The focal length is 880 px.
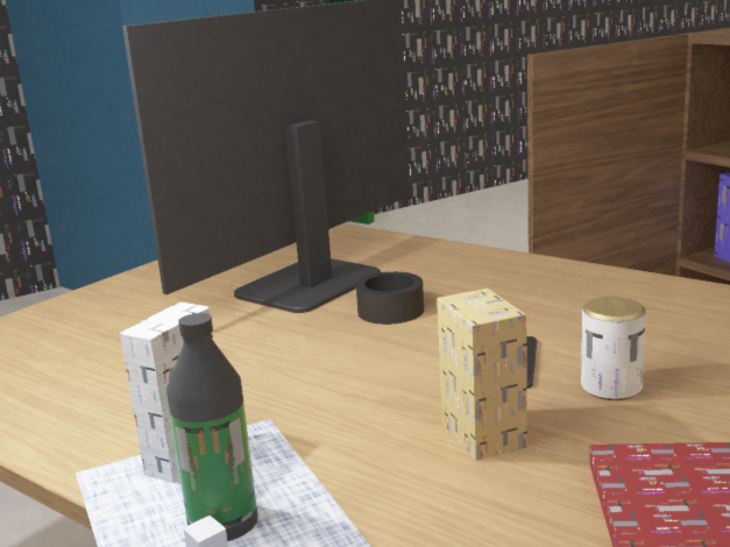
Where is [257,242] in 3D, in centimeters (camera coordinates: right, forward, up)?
(-16.9, 139.5, 4.9)

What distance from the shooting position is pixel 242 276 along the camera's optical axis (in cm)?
158.3

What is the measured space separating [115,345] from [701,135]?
49.23 inches

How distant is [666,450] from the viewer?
899mm

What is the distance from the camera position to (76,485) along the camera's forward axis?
0.964 meters

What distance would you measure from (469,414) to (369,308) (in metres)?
0.412

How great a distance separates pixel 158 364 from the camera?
911mm

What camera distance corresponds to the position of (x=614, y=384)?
41.20 inches

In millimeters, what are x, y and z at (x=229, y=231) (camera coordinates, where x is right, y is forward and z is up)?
(-205, 1344, 65)

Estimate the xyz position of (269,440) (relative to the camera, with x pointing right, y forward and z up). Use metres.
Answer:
(-0.111, 1.025, -0.194)

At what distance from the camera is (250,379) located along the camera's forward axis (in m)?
1.181

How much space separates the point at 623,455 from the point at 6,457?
2.274ft

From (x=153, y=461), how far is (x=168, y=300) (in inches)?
22.21

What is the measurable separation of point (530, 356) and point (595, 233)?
25.46 inches

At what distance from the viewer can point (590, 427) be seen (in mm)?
1002

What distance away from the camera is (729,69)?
71.53 inches

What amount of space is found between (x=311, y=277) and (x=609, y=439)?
639 millimetres

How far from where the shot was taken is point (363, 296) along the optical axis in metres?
1.333
